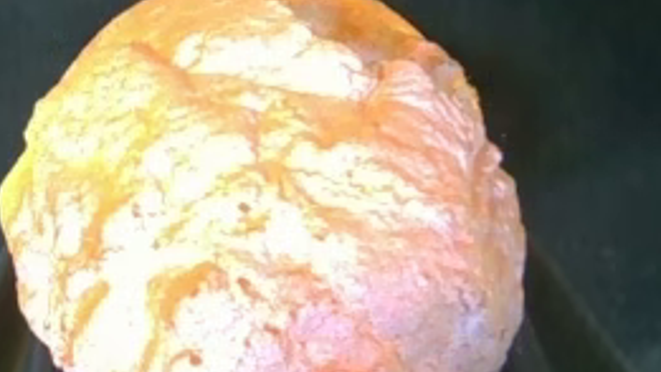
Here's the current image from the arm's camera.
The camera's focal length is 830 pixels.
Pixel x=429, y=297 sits 90mm from the camera.
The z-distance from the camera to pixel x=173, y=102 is 95mm.
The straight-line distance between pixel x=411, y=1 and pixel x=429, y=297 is 37mm.
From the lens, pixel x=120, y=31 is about 100mm away.
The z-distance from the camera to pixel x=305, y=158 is 91mm.
